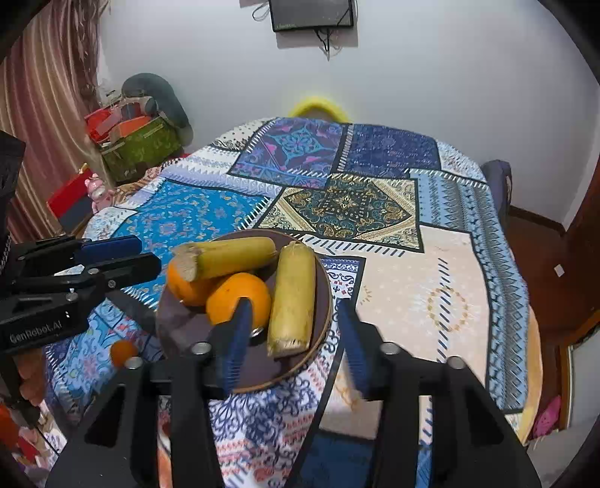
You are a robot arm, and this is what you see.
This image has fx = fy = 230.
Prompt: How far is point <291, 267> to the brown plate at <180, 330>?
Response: around 0.143 m

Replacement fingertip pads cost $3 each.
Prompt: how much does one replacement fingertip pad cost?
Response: One replacement fingertip pad costs $3.

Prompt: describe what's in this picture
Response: A gripper reaches toward a table with a patchwork-patterned cloth, where a dark plate holds orange round fruit and yellowish-green cylindrical pieces, with another black gripper on the left and a pale wall behind.

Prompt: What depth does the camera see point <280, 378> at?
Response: around 0.172 m

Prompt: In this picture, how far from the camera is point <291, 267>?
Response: around 0.216 m

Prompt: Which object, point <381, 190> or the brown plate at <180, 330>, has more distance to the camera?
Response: point <381, 190>

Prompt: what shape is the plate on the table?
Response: The plate is round.

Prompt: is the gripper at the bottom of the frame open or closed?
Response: The gripper is open.

